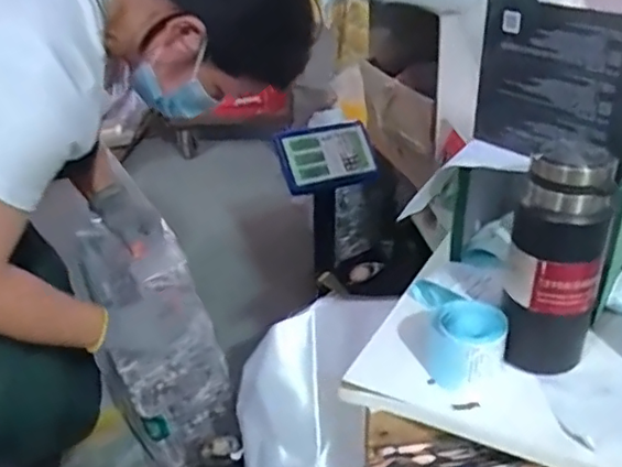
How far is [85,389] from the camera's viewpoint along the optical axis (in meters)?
0.992

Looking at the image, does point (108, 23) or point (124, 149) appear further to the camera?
point (124, 149)

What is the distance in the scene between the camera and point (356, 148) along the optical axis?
60.22 inches

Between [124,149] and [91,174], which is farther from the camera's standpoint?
[124,149]

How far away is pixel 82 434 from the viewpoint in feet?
3.492

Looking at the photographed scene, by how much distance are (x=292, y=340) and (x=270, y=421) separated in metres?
0.144

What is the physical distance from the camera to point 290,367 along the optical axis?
3.464ft

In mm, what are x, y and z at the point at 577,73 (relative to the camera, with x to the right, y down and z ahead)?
(244, -147, 582)

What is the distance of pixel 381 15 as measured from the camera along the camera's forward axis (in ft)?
5.279

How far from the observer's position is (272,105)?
2.531 meters

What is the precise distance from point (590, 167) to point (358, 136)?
1.043 meters

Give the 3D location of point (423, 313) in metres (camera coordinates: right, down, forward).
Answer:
(0.120, 0.085, 0.688)

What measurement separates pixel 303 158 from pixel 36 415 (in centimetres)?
78.8

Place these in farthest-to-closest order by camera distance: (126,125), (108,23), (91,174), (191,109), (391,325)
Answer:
(126,125) → (91,174) → (191,109) → (108,23) → (391,325)

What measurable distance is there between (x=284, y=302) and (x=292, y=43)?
101.0 cm

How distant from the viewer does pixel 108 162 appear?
1.040 meters

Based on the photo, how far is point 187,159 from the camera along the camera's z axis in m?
2.597

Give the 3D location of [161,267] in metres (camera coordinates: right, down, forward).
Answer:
(-0.227, 0.051, 1.002)

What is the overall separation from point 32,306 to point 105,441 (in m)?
0.705

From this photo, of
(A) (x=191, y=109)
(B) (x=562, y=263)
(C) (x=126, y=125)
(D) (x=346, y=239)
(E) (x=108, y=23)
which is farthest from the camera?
(C) (x=126, y=125)

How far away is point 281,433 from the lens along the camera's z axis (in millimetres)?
977

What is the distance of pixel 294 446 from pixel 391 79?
87.7 cm

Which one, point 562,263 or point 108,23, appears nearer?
point 562,263
